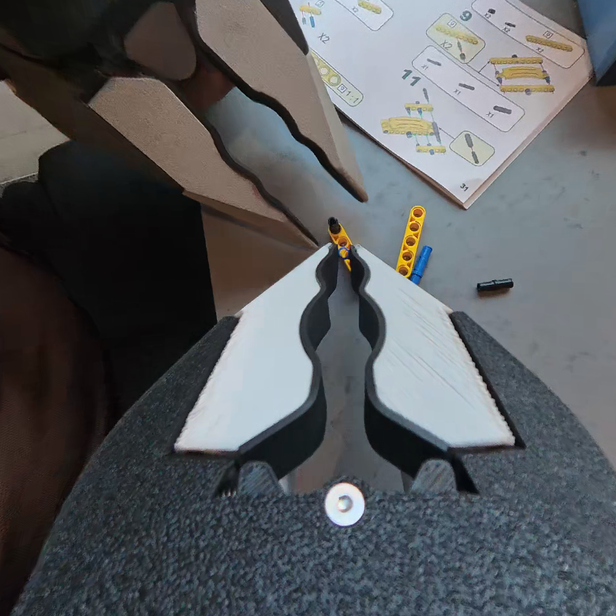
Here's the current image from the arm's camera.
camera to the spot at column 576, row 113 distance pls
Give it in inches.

6.5 inches

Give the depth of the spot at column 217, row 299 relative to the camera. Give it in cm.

19.1 centimetres

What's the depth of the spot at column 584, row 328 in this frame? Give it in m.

0.149 metres

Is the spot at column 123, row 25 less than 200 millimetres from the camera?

yes

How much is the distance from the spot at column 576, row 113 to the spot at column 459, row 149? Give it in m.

0.068 metres

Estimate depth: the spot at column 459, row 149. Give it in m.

0.175 metres

